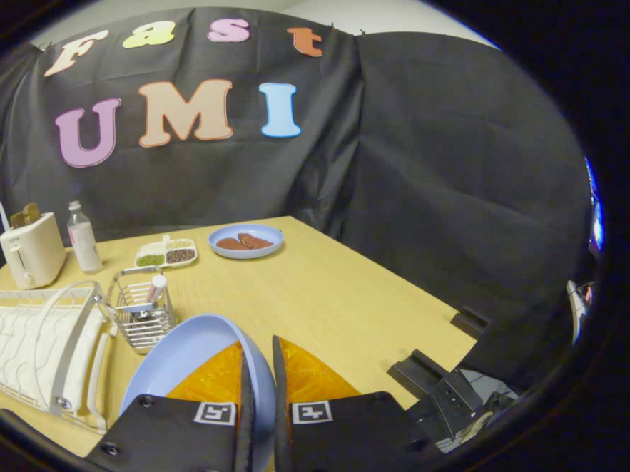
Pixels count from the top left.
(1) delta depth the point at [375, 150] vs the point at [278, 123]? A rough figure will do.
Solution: 19 cm
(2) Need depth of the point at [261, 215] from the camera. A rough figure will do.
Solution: 93 cm
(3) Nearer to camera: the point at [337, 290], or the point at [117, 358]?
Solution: the point at [117, 358]
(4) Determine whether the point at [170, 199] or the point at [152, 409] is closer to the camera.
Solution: the point at [152, 409]
